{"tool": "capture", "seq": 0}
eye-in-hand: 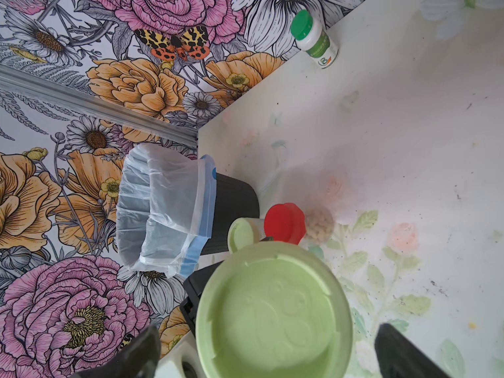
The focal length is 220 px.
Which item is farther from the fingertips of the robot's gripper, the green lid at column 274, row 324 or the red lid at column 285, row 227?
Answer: The red lid
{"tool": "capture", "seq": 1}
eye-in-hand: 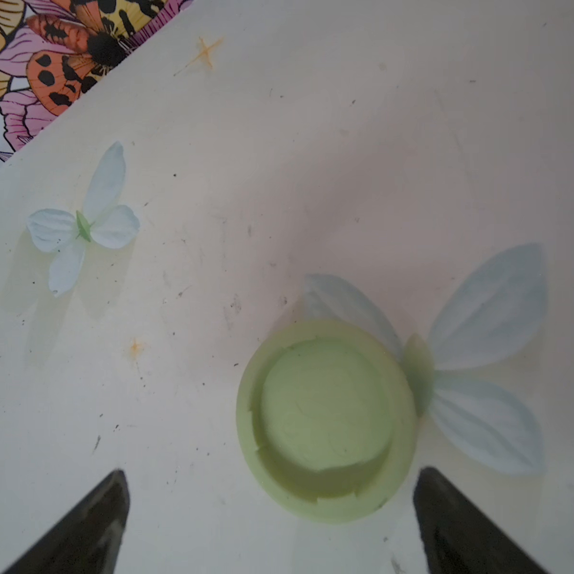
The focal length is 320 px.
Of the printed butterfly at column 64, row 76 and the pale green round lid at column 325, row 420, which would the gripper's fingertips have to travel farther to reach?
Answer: The printed butterfly
